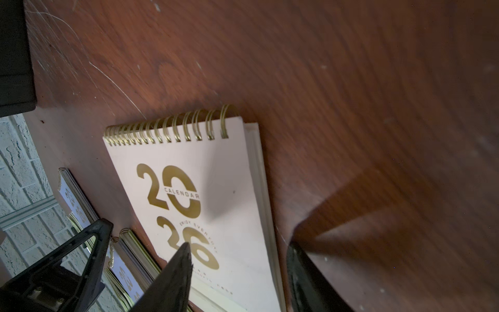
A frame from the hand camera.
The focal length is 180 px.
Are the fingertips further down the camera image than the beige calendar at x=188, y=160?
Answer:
Yes.
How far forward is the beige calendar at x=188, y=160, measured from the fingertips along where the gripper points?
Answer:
About 2.4 centimetres along the axis.
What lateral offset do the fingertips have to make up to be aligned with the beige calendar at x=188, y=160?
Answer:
Best guess: 3.1 centimetres left.
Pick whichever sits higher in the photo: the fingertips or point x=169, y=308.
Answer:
The fingertips are higher in the photo.
